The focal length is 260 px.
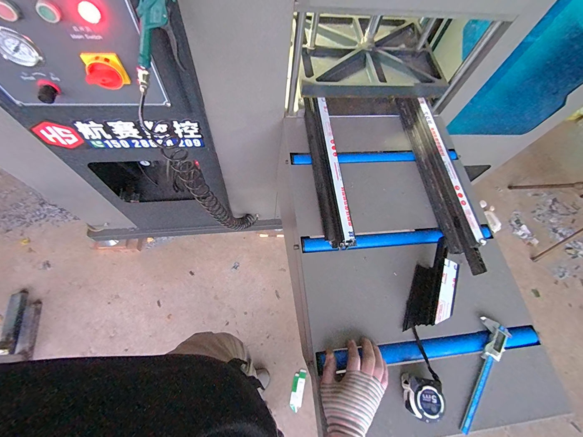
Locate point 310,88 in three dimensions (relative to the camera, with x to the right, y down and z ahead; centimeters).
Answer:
(5.1, -35.3, 70.9)

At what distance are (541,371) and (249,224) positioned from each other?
3.716 ft

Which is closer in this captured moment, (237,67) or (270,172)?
(237,67)

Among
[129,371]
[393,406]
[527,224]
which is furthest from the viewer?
[527,224]

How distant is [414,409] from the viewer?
0.477 metres

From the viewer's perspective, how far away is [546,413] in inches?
19.84

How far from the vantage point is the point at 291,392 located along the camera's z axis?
4.306ft

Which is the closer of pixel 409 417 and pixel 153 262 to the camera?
pixel 409 417

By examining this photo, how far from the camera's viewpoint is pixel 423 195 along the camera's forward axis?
712mm

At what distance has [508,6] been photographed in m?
0.555

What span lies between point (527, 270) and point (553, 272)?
0.553ft

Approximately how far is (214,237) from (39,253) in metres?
0.960

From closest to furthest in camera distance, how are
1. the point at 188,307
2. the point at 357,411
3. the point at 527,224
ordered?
the point at 357,411
the point at 188,307
the point at 527,224

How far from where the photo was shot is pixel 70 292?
56.11 inches

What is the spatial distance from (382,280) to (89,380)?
534mm

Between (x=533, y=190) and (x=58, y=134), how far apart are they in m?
2.660

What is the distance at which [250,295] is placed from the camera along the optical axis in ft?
4.911

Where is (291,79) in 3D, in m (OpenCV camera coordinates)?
(-0.001, -0.371, 0.698)

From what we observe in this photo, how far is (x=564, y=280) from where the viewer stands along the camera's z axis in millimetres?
1660

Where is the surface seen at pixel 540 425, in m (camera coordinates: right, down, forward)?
(1.312, 1.093, 1.379)

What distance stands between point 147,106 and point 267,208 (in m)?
0.793

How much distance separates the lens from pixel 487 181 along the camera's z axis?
192.2cm
